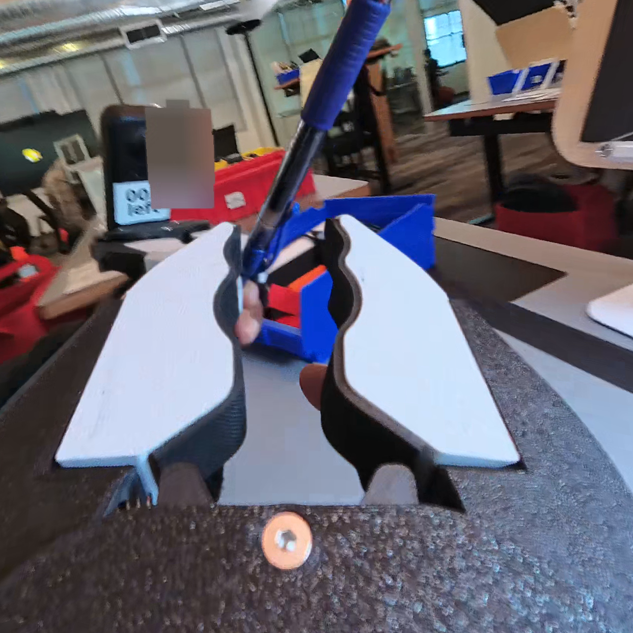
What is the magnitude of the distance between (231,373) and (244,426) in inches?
0.51

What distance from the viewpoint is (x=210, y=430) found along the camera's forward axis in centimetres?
7.2

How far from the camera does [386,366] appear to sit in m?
0.081

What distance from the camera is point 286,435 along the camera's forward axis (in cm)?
39.3

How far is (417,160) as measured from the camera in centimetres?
461.8

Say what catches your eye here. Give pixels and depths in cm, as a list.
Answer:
- blue bin (407, 229): 53.0 cm
- pen (333, 87): 11.2 cm

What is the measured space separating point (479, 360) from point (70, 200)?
3361 millimetres

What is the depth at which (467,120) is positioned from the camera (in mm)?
2101

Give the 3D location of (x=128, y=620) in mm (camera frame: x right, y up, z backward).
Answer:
(-20, -31, -48)

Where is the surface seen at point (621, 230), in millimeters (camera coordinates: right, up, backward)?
(1446, 441, -2041)

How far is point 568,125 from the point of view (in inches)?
15.42

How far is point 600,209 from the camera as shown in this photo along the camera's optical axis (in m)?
1.804

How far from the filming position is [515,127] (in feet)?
6.055
